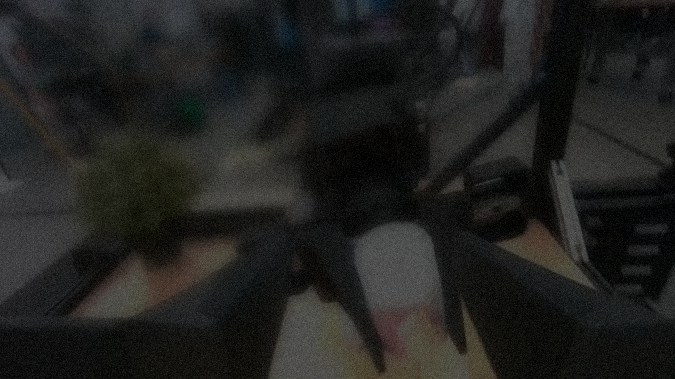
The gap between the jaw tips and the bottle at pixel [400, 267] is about 3.1 centimeters.
